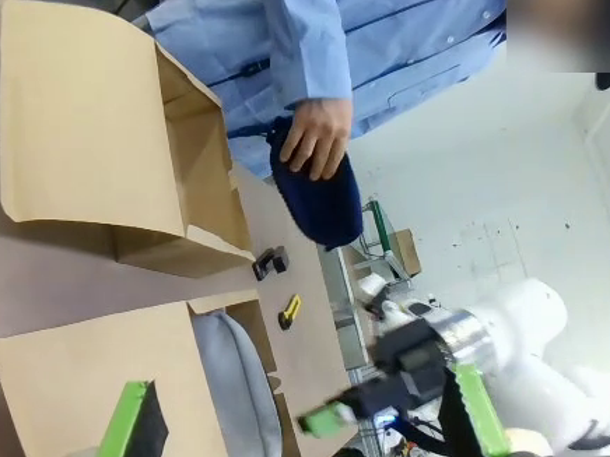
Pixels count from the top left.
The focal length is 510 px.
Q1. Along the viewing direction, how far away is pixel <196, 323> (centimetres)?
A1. Its depth is about 48.5cm.

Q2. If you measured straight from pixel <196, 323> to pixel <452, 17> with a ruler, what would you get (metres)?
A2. Estimated: 0.621m.

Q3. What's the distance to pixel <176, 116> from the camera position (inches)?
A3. Close to 26.5in.

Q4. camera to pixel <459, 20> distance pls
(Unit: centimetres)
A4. About 76.2cm.

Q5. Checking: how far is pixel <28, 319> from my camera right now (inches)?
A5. It's about 13.9in away.

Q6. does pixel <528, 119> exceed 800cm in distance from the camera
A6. no

